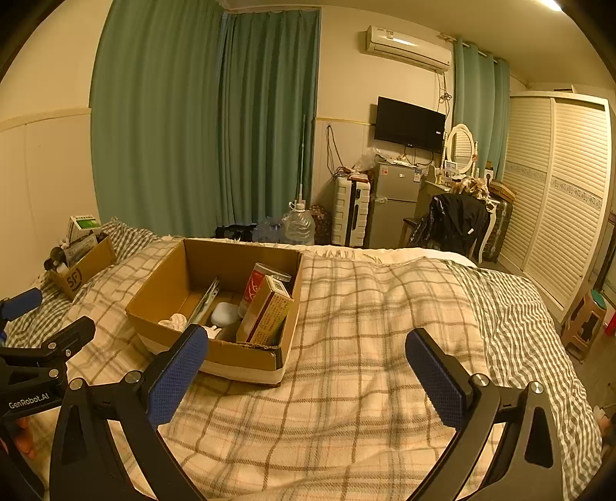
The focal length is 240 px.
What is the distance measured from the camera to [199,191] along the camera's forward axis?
69.60 inches

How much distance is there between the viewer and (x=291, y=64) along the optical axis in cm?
171.4

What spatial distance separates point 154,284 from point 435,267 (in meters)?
0.526

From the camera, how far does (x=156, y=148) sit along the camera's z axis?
1087 mm

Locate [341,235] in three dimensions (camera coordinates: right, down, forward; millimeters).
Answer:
(291, -204, 2021)

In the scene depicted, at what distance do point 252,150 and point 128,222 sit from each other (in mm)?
1506

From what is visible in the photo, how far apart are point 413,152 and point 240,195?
1.807m

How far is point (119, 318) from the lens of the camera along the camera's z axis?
12.23 inches

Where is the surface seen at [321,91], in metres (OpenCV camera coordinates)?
(0.127, -1.568, 1.833)

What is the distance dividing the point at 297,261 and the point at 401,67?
245.0 cm

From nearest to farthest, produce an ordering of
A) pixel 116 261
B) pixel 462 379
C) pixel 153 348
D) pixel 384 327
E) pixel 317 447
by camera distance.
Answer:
pixel 462 379, pixel 317 447, pixel 153 348, pixel 384 327, pixel 116 261

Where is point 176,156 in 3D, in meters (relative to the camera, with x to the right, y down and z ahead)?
(-0.889, -0.691, 1.322)

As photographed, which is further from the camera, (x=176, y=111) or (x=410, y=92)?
(x=410, y=92)

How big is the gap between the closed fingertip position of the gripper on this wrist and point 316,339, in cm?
24.4

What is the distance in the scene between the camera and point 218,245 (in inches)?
14.98

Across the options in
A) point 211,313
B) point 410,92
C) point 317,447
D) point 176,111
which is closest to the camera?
point 317,447

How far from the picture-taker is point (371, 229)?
2.005m

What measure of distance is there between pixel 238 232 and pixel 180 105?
133.3 cm

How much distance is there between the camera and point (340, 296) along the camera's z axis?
16.66 inches

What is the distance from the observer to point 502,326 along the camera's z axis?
35.4 cm

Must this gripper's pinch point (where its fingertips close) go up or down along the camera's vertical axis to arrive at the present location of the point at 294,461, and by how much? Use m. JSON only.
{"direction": "down", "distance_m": 0.176}

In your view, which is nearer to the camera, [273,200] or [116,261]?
[116,261]

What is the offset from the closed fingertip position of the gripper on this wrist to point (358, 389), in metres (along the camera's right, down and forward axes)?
(0.065, 0.133, 0.143)

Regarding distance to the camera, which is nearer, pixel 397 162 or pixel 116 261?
pixel 116 261

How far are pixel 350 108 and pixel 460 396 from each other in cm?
236.9

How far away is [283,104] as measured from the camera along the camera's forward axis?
6.301 ft

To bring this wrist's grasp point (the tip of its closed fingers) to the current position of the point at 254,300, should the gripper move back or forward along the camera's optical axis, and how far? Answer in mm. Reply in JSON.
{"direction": "forward", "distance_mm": 184}
